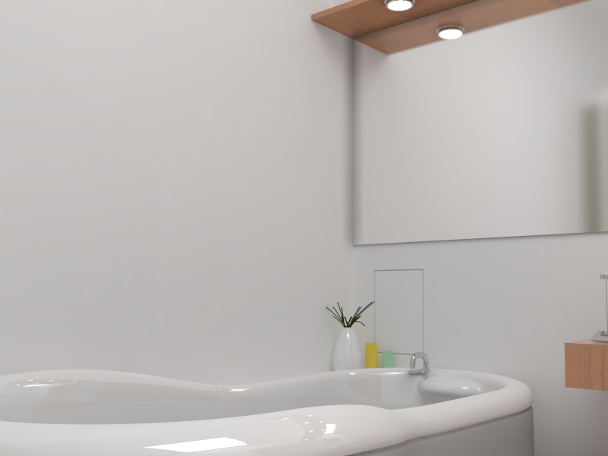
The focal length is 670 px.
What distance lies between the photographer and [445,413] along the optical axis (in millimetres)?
1640

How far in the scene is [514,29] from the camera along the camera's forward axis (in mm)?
2386

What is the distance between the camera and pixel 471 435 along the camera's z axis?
66.6 inches

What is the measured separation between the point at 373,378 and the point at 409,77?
119cm

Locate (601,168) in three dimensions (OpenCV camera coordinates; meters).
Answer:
(0.96, -0.19, 2.14)

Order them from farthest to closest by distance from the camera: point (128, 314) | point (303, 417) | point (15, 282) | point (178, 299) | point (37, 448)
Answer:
point (178, 299), point (128, 314), point (15, 282), point (303, 417), point (37, 448)

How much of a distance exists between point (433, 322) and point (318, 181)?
0.71 metres

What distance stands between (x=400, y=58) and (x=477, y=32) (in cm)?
35

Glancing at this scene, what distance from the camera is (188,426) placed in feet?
3.33

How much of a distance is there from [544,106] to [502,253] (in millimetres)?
528

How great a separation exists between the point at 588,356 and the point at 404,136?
1.20 metres

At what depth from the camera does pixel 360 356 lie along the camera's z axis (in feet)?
8.57

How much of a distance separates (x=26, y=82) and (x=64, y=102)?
0.11 meters

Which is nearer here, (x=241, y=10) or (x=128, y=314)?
(x=128, y=314)

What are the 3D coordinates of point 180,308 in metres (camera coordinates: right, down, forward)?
(-0.39, 0.26, 2.15)

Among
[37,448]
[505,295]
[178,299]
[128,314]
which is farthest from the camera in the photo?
[505,295]

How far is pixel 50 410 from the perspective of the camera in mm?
1659

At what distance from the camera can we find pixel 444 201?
2531 mm

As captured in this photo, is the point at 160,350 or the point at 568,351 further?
the point at 160,350

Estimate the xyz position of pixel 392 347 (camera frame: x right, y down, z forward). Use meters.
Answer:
(0.35, 0.48, 2.65)

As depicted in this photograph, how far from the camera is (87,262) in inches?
76.1

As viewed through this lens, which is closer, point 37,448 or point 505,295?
point 37,448

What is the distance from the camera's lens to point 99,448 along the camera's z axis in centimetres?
96
